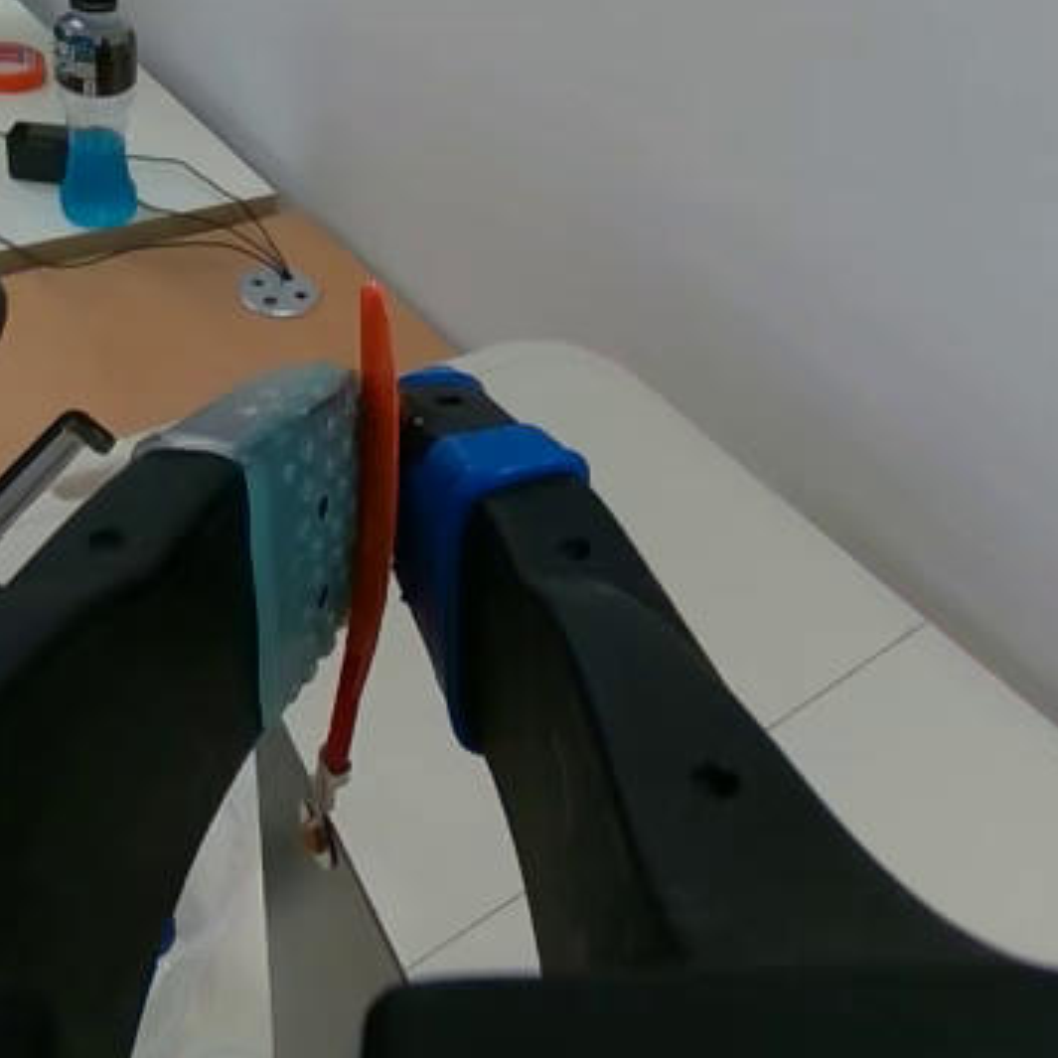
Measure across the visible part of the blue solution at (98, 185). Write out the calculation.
Real size ~ 9.4 cm
Edge pixels: (98, 126), (98, 227)
Apparent size = 227 - 126 = 101 px
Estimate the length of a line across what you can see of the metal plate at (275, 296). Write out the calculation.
Real size ~ 7.1 cm
Edge pixels: (239, 287), (316, 301)
Apparent size = sqrt((316 - 239)**2 + (301 - 287)**2) = 78 px
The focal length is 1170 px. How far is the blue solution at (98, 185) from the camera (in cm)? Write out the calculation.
Depth = focal length * real size / apparent size = 1170 * 9.4 / 101 = 108.9 cm
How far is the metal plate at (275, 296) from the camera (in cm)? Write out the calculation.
Depth = focal length * real size / apparent size = 1170 * 7.1 / 78 = 106.5 cm
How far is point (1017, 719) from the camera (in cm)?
52.9
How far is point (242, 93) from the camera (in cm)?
123.7
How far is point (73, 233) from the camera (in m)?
1.076
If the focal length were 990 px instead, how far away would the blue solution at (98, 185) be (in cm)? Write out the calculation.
Depth = focal length * real size / apparent size = 990 * 9.4 / 101 = 92.1 cm
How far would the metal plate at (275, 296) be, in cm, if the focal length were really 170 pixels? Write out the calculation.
Depth = focal length * real size / apparent size = 170 * 7.1 / 78 = 15.5 cm
